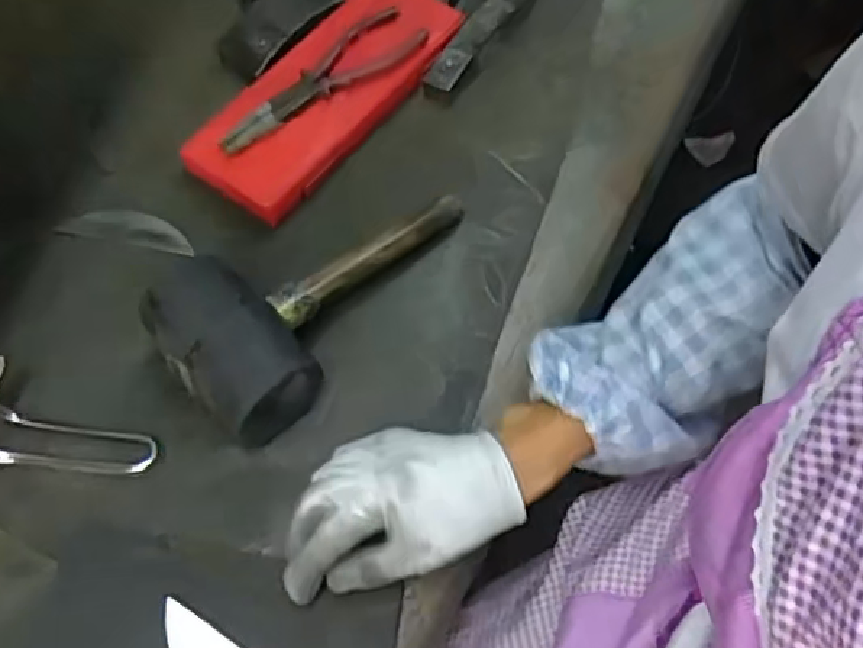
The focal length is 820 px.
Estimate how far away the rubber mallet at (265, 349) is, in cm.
55.7
